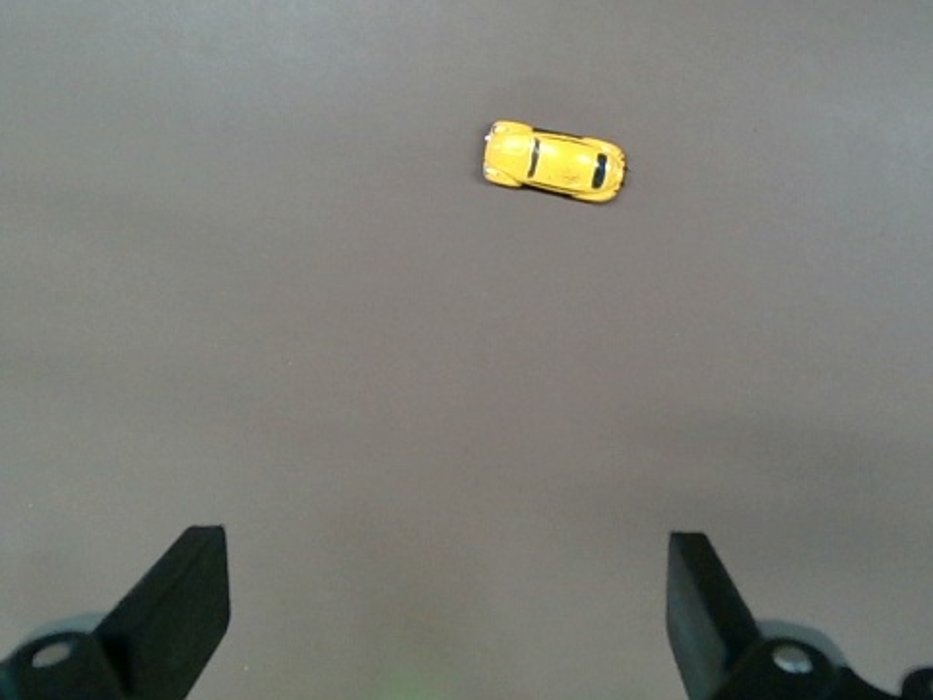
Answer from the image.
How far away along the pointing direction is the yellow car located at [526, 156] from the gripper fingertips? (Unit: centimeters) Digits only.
40.9
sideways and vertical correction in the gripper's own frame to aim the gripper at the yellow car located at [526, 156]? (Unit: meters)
right by 0.032, up by 0.101
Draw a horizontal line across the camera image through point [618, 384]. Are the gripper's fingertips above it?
no
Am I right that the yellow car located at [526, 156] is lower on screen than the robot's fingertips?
no
